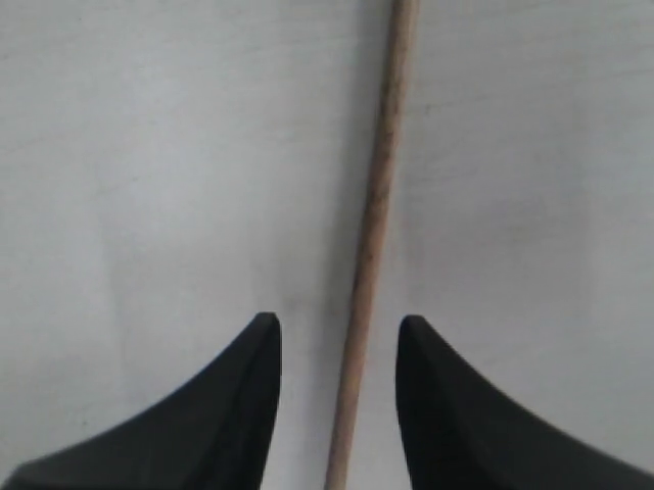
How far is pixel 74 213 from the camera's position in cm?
13.9

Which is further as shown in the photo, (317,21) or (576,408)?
(576,408)

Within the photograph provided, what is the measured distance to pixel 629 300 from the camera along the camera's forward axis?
0.151m

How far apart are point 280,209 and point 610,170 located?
94mm

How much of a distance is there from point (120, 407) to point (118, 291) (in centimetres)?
3.5

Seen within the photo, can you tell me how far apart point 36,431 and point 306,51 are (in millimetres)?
134

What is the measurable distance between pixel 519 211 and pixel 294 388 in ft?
0.275

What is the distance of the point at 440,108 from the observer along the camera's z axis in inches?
5.50

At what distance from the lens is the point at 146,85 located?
0.135m

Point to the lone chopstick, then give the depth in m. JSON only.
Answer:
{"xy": [383, 184], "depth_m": 0.142}

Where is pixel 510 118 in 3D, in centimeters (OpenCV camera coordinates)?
(5.1, -2.9, 14.1)

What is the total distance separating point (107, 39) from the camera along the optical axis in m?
0.133

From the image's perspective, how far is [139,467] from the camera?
5.7 centimetres

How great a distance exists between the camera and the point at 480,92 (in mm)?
139

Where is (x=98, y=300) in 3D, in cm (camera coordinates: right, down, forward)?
(-6.4, 2.2, 14.4)

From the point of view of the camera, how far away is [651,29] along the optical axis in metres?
0.139
